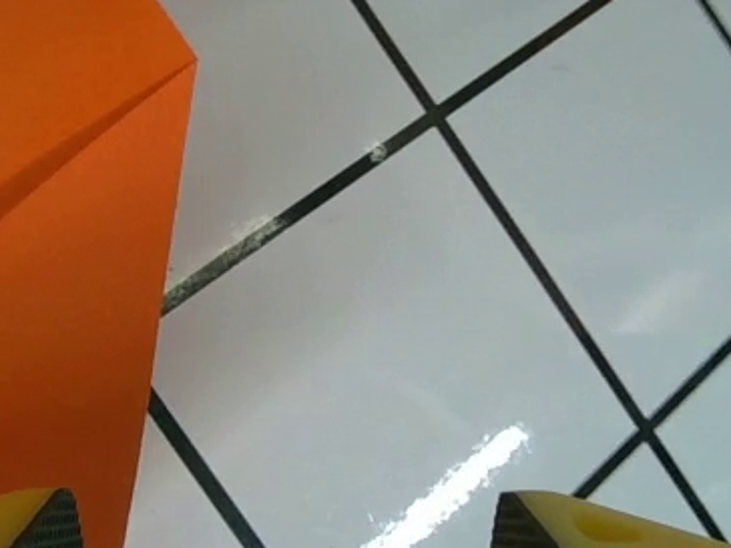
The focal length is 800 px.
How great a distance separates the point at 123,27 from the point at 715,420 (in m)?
0.191

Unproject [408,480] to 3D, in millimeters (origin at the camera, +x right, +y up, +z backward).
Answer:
(10, -49, -193)

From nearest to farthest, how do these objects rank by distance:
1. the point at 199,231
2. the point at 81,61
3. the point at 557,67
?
the point at 81,61 → the point at 199,231 → the point at 557,67

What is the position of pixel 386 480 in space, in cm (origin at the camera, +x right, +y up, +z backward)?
(0.4, -4.9, -19.1)

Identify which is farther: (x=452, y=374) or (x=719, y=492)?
(x=719, y=492)

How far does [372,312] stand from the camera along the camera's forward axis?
7.65 inches

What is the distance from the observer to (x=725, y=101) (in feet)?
0.807

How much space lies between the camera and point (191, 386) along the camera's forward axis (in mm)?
175

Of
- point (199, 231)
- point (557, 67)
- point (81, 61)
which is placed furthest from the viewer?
point (557, 67)

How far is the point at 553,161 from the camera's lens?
0.721ft

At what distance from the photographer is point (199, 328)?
0.177m

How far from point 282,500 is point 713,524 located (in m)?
0.121

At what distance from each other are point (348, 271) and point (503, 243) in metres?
0.044

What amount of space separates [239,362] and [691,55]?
164 mm

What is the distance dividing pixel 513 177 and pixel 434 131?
0.98 inches

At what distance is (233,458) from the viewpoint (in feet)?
0.582

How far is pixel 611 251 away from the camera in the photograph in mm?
224

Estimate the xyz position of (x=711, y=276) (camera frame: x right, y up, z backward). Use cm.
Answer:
(9.7, 0.0, -23.6)

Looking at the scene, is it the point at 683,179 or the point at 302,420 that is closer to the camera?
the point at 302,420

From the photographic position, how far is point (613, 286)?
0.223 m

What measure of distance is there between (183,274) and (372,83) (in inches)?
2.71

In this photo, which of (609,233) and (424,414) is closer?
(424,414)

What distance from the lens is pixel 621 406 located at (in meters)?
0.219
